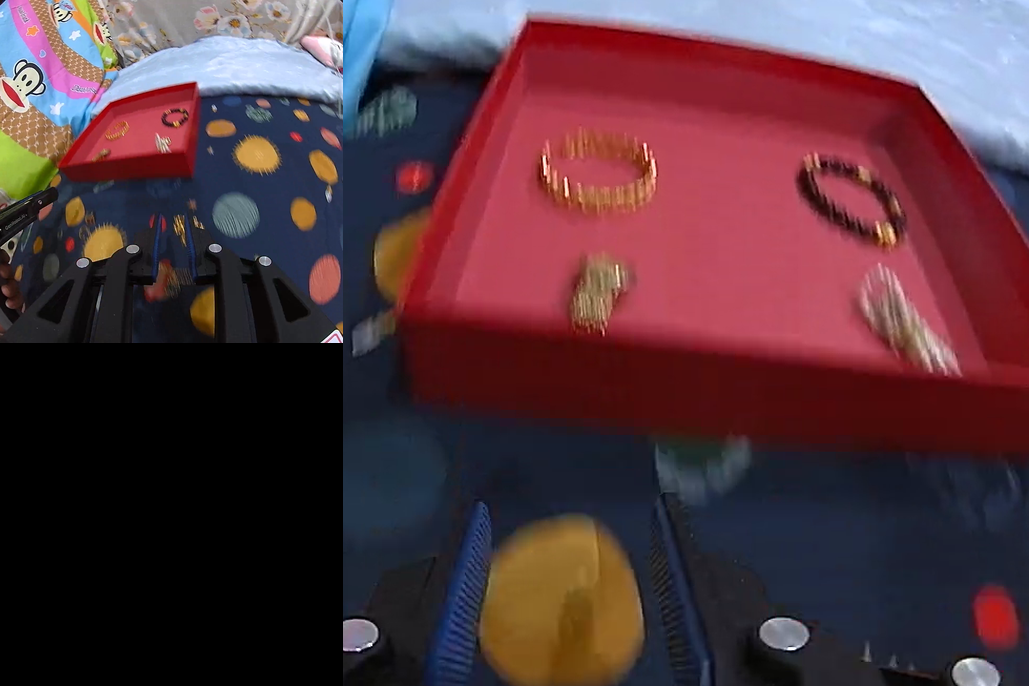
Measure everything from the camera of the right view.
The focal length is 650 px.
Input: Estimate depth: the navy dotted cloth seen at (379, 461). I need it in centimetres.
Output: About 18.4 centimetres.
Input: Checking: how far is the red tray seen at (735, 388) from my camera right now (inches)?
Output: It's roughly 7.6 inches from the lens.
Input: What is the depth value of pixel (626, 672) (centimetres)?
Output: Estimated at 15.9 centimetres.
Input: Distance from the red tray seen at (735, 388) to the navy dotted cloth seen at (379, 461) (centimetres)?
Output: I'd say 11.3 centimetres.
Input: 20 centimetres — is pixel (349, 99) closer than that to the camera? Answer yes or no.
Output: no
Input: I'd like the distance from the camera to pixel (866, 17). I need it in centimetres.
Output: About 50.1 centimetres from the camera.
